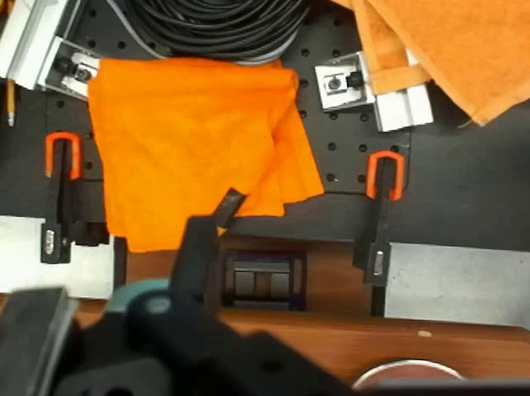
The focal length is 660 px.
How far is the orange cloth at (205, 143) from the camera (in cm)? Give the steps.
Actual size ≈ 16.5 cm
Endpoints: (102, 160), (303, 128)
Size in the image = sqrt((303 - 102)^2 + (160 - 128)^2) = 204 px
Depth = focal length * actual size / size in the image = 660 * 16.5 / 204 = 53.4 cm
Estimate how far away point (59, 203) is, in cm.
53.5
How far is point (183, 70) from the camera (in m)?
0.509
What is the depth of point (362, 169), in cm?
53.7
